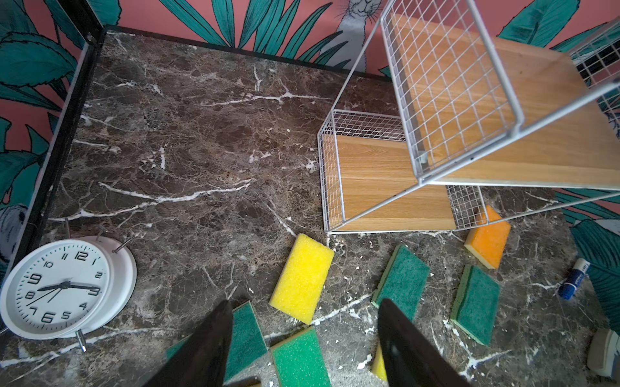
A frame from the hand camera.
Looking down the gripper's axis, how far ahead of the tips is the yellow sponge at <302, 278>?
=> 0.19 meters
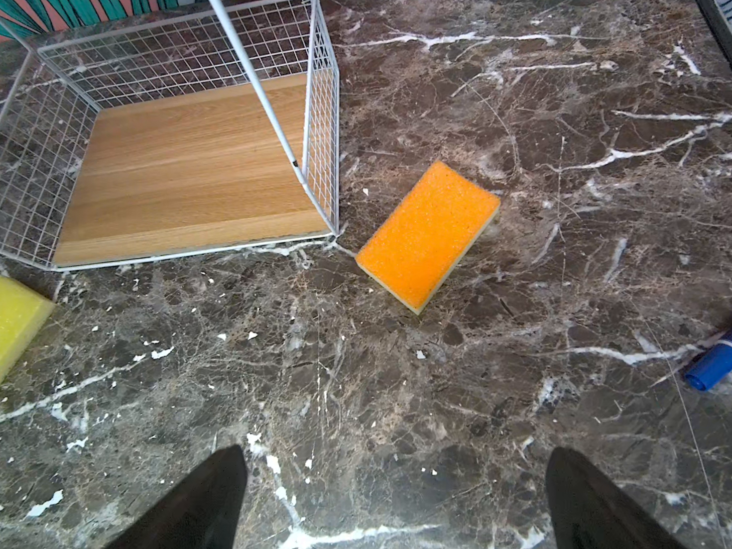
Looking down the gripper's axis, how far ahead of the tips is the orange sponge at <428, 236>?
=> 0.21 meters
